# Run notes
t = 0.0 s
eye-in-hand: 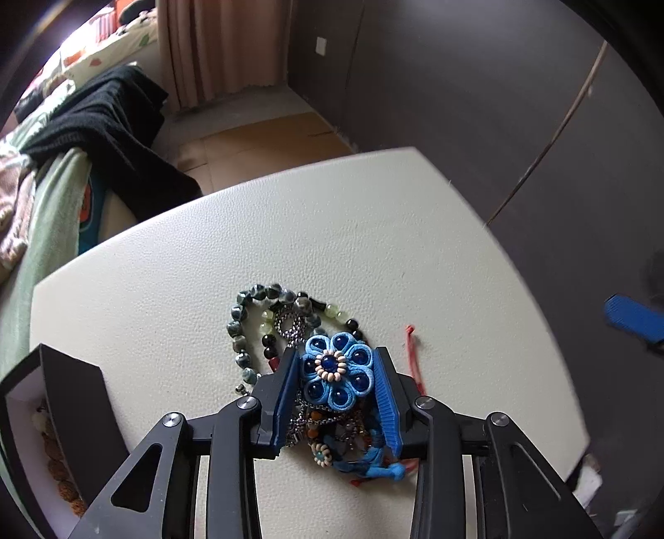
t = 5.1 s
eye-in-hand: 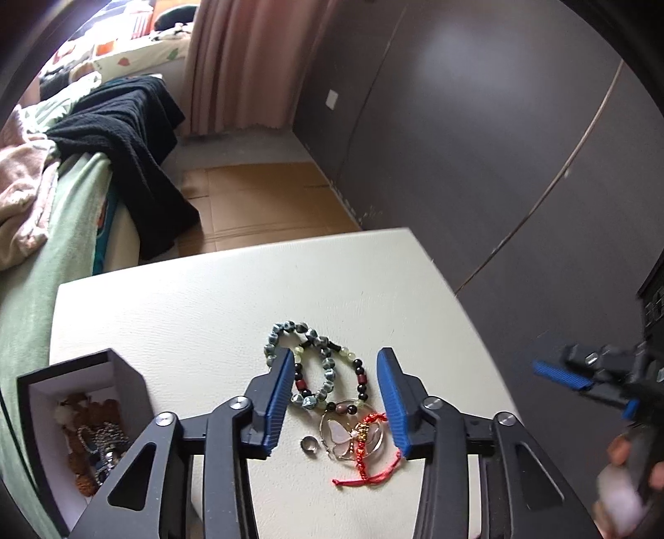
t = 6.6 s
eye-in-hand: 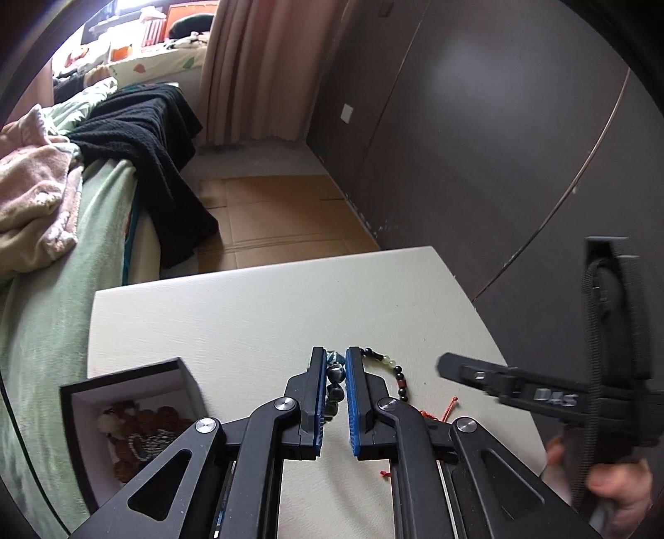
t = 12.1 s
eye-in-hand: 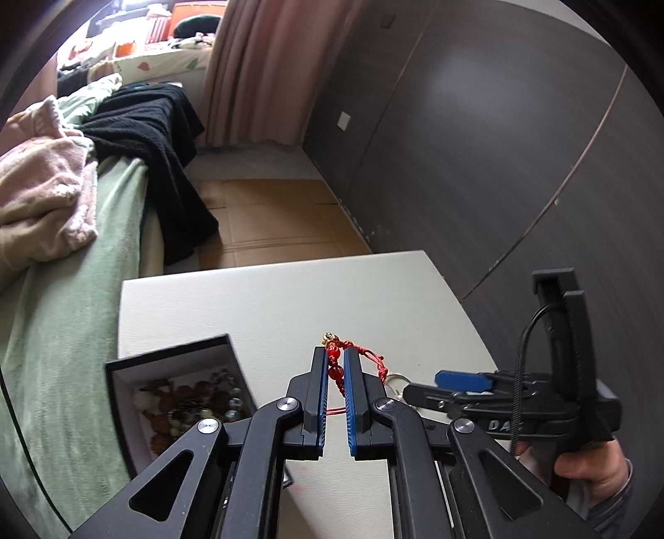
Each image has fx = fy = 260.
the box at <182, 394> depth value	16 centimeters
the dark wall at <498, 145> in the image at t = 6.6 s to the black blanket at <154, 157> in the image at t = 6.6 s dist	82 centimeters
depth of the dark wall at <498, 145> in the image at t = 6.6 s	47 centimeters
